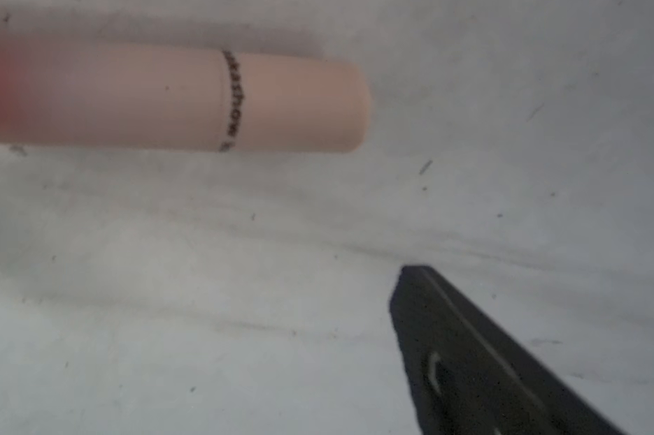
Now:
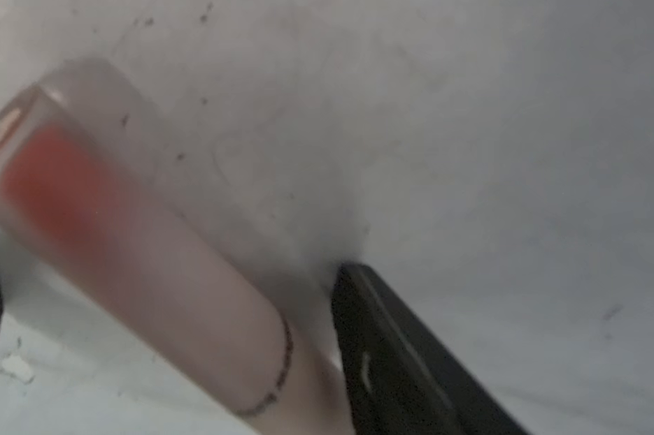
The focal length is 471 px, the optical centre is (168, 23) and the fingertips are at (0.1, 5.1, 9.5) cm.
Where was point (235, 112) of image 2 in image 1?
[107, 4]
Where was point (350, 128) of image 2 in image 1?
[206, 14]
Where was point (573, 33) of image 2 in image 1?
out of view
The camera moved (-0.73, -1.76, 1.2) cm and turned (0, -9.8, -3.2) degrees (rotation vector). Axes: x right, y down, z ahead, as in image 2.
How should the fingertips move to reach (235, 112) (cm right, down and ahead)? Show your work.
Match in image 1: (107, 4)
Lens distortion: small
Without the rotation = (107, 4) rotated by (0, 9.8, 3.2) degrees = (189, 3)
Shift in y = 3 − 112 = -109 px
Pixels from centre = 3 − 23 = -20 px
Depth = (focal length × move down − pixels from centre × move ahead) ÷ shift = (471 × (-1.76) − (-20) × 1.2) ÷ (-109) = (-828.96 − (-24)) ÷ (-109) = -804.96 ÷ (-109) = 7.4 cm
Right of the camera = (x − centre x) × depth ÷ focal length = (235 − 168) × 7.4 ÷ 471 = 1.1 cm
Down from the camera = (y − centre y) × depth ÷ focal length = (112 − 23) × 7.4 ÷ 471 = 1.4 cm
From the fingertips = (right, down, depth) − fingertips = (1.1, 1.4, 7.4) − (0.1, 5.1, 9.5) = (1.0, -3.7, -2.1) cm
Would closing now pinch that exact spot? no
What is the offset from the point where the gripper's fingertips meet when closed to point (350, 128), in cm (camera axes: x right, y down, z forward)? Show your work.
Match in image 1: (206, 14)
Lens distortion: small
Without the rotation = (206, 14) rotated by (0, 9.8, 3.2) degrees = (289, 18)
Shift in y = 18 − 128 = -110 px
Pixels from centre = 18 − 23 = -5 px
Depth = (focal length × move down − pixels from centre × move ahead) ÷ shift = (471 × (-1.76) − (-5) × 1.2) ÷ (-110) = (-828.96 − (-6)) ÷ (-110) = -822.96 ÷ (-110) = 7.5 cm
Right of the camera = (x − centre x) × depth ÷ focal length = (350 − 168) × 7.5 ÷ 471 = 2.9 cm
Down from the camera = (y − centre y) × depth ÷ focal length = (128 − 23) × 7.5 ÷ 471 = 1.7 cm
From the fingertips = (right, down, depth) − fingertips = (2.9, 1.7, 7.5) − (0.1, 5.1, 9.5) = (2.8, -3.4, -2.0) cm
Would closing now pinch that exact spot? no
